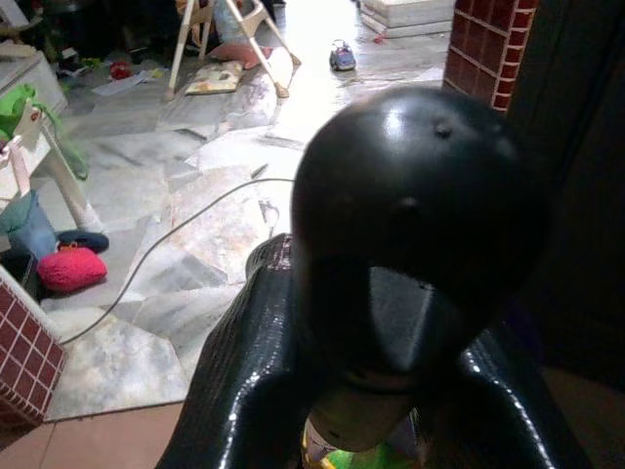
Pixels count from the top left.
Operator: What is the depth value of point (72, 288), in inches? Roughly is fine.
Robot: Its depth is about 44 in.
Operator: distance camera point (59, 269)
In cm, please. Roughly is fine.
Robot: About 111 cm from the camera.
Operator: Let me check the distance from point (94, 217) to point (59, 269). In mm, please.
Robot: Approximately 257 mm.
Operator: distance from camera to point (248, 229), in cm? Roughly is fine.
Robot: 130 cm from the camera.
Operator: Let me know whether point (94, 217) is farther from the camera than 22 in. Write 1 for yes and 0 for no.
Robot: 1
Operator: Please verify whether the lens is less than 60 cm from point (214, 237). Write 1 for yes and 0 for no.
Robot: 0
